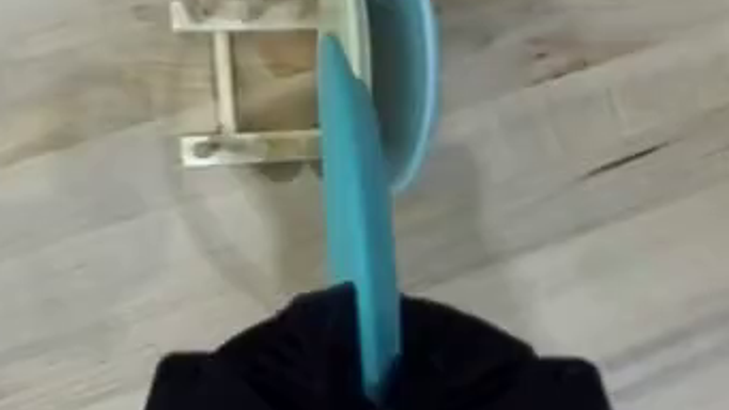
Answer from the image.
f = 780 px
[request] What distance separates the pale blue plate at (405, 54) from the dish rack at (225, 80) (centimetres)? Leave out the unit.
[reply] 11.6
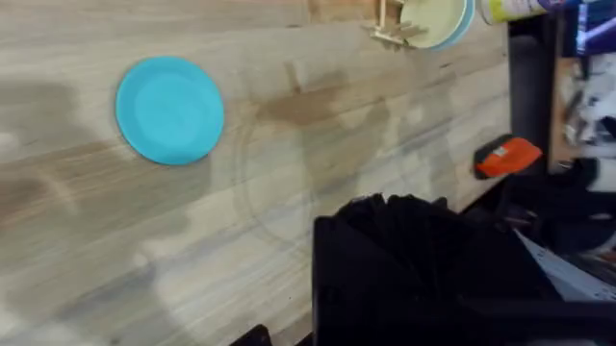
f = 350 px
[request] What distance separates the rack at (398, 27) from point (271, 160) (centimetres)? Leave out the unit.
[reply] 34.2
